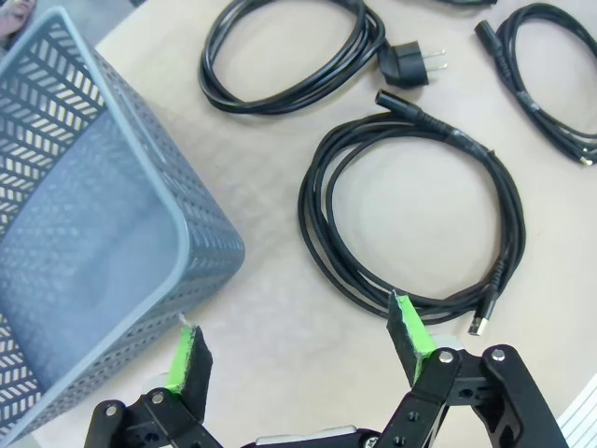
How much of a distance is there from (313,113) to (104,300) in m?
0.24

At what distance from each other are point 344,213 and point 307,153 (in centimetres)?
5.4

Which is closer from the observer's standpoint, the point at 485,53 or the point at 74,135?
the point at 485,53

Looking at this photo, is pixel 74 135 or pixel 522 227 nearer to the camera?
pixel 522 227

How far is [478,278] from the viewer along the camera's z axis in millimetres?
234

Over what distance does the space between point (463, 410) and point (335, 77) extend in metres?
0.28

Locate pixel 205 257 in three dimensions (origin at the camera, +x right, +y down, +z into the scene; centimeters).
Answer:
(-4.5, 1.3, 15.7)

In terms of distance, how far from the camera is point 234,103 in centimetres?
24.8

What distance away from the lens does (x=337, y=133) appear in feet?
0.80

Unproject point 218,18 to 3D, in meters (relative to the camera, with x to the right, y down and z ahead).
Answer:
(-0.073, -0.188, 0.255)

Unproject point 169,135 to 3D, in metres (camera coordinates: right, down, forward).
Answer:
(-0.112, -0.080, 0.267)

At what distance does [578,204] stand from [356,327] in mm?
227

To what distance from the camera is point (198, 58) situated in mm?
271

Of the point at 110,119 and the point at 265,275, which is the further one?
the point at 110,119

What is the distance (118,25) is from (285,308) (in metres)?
0.34

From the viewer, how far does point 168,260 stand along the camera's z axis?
255 millimetres

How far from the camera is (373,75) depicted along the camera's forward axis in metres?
0.25

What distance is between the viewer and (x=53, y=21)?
0.530 feet

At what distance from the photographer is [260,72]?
0.864ft

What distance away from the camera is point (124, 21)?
0.942 feet

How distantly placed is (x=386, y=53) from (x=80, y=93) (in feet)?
0.87
